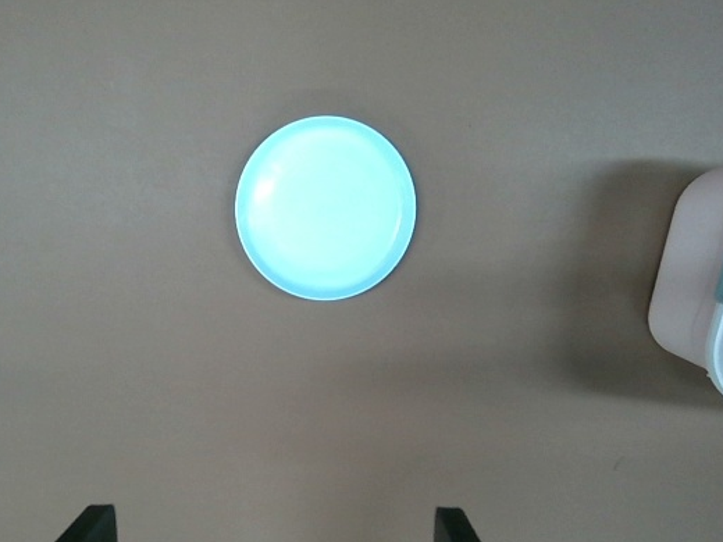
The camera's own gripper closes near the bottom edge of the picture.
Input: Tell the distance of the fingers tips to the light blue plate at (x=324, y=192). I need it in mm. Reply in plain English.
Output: About 449 millimeters from the light blue plate.
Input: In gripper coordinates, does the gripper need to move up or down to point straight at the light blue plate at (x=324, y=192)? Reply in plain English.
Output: It's up in the gripper's frame.
